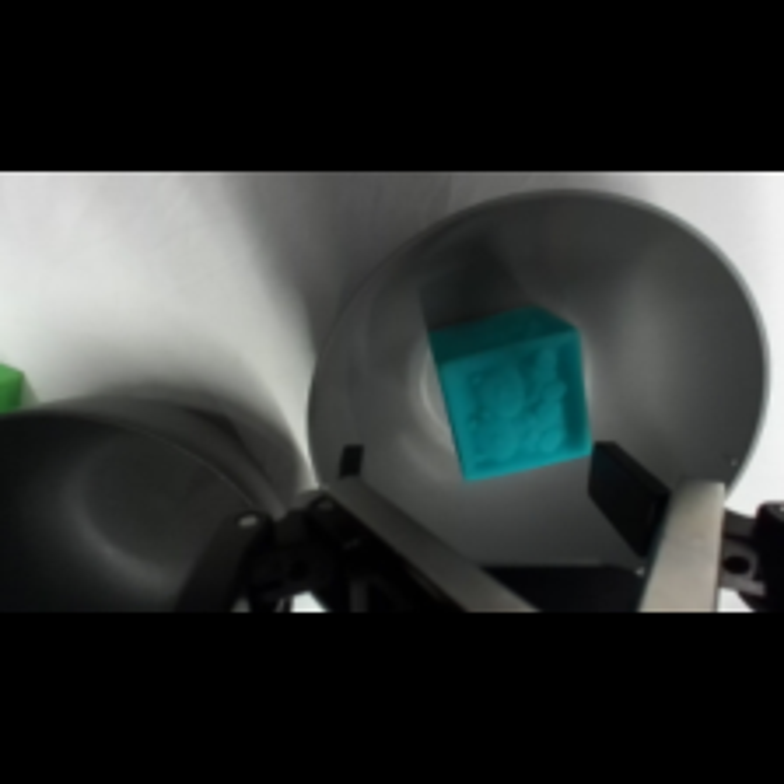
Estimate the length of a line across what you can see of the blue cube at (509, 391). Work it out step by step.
Actual size ≈ 5.7 cm
Edges: (444, 407), (584, 375)
Size in the image = √((584 − 444)² + (407 − 375)²) = 144 px
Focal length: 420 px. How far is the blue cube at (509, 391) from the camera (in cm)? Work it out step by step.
Distance = focal length × actual size ÷ size in the image = 420 × 5.7 ÷ 144 = 16.6 cm
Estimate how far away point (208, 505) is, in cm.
24.9
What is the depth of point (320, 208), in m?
0.193
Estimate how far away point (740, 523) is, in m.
0.102
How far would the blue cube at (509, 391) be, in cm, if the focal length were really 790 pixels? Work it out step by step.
Distance = focal length × actual size ÷ size in the image = 790 × 5.7 ÷ 144 = 31.3 cm
